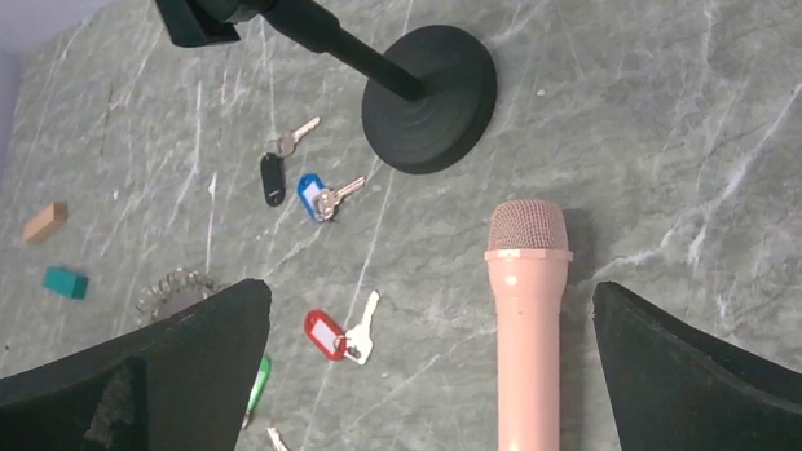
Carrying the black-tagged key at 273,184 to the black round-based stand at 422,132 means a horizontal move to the right in the frame.
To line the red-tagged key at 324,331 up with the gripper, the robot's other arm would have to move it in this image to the right.
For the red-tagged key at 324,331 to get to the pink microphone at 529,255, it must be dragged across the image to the right.
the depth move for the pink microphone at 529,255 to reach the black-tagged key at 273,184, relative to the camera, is farther
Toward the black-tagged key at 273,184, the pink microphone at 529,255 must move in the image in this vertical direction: up.
